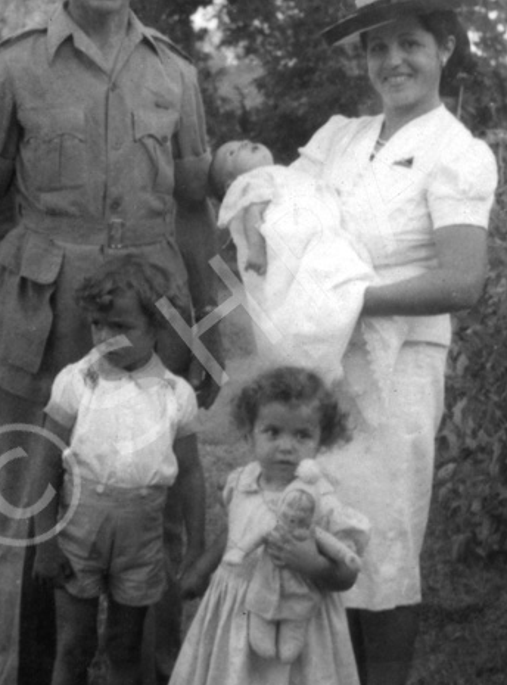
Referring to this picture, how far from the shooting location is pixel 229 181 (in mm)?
3891

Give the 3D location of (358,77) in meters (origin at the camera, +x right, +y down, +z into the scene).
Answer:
(1.23, -3.09, 16.87)

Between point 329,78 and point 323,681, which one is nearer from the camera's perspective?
point 323,681

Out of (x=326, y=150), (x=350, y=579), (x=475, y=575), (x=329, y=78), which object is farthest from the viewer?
(x=329, y=78)

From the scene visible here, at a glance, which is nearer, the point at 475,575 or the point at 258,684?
the point at 258,684

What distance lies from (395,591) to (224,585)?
59cm

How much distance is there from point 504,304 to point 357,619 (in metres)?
1.97

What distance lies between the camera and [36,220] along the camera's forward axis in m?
3.97

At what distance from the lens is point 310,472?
3373 millimetres

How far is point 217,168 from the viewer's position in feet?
12.9

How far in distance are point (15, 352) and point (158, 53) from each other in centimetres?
93

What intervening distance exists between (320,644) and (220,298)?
1.35 m

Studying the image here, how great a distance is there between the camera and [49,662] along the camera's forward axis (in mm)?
4198

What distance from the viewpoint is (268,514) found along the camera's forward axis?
339 centimetres

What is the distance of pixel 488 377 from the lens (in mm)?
5902

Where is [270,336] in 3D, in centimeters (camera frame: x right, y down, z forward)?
(4, -1, 353)

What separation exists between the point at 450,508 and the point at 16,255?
3015mm

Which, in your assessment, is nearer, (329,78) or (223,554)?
(223,554)

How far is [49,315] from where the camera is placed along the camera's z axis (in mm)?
3909

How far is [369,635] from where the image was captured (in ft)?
13.1

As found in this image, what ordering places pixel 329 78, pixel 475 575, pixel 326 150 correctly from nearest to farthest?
1. pixel 326 150
2. pixel 475 575
3. pixel 329 78

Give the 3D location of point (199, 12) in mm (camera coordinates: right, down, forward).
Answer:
(-655, -4019, 17584)

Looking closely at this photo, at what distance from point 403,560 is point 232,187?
1095 millimetres
